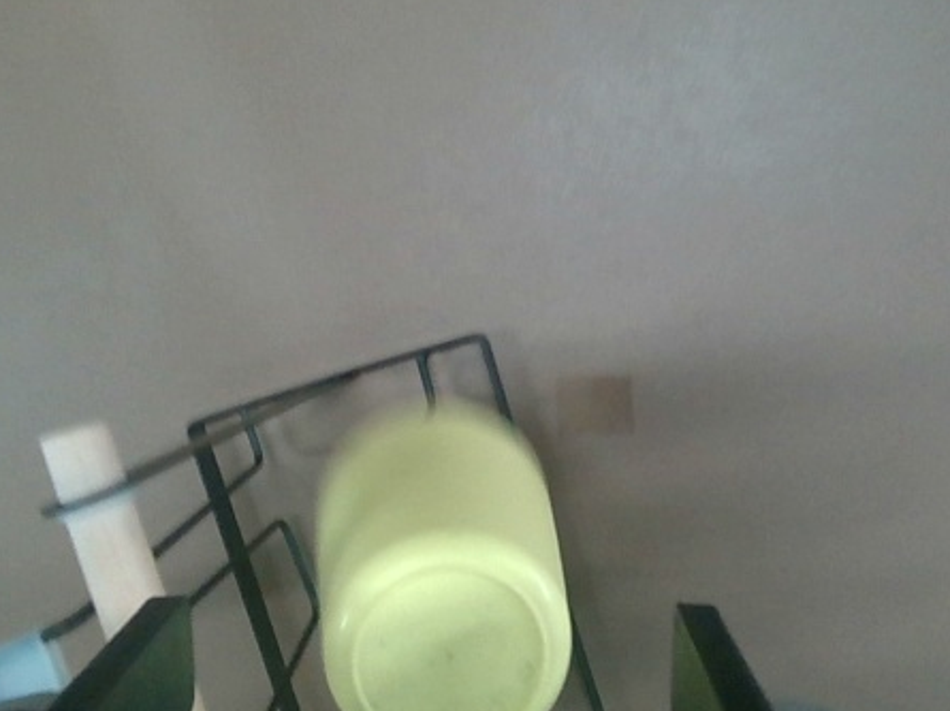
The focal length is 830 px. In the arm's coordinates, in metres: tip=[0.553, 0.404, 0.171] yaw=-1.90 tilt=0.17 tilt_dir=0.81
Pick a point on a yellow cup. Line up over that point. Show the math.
Yellow cup: pixel (438, 551)
Going straight down, the gripper lands at: (466, 572)
Error right in the picture ≈ -0.007 m
Error up in the picture ≈ 0.004 m
Picture right, in the arm's axes = (cos(yaw), sin(yaw)) = (cos(-1.90), sin(-1.90)) = (-0.323, -0.946)
Picture up, in the arm's axes = (-sin(yaw), cos(yaw)) = (0.946, -0.323)
Move = error right · picture right + error up · picture up = -0.007 · (-0.323, -0.946) + 0.004 · (0.946, -0.323) = (0.006, 0.005) m
New position = tip + move = (0.553, 0.404) + (0.006, 0.005) = (0.559, 0.409) m
Length of the move = √(0.006² + 0.005²) = 0.008 m
Already lined up (within 0.02 m)? 0.008 < 0.02, so yes
